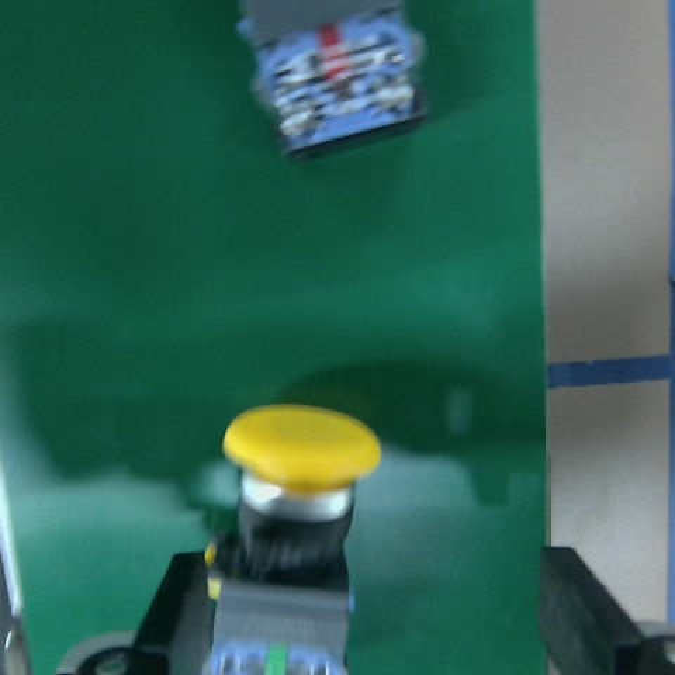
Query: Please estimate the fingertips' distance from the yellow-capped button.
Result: around 0.036 meters
